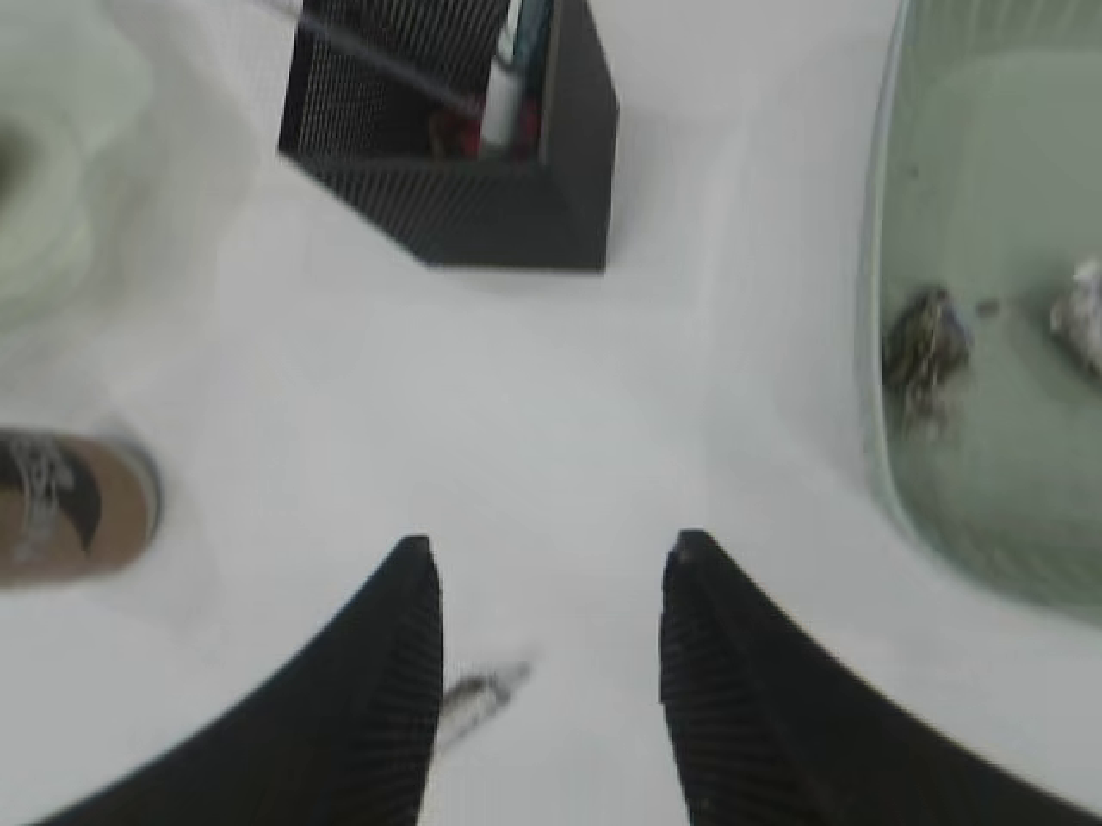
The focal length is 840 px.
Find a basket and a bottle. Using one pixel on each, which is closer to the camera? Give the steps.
Basket: pixel (894, 501), depth ≈ 19.6 cm
Bottle: pixel (69, 505), depth ≈ 28.2 cm
Depths: 19.6 < 28.2
Closer: basket
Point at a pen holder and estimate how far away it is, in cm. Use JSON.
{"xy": [465, 190], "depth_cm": 23.2}
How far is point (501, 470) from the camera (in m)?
0.305
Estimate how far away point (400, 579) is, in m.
0.101
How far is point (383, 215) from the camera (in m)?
0.261
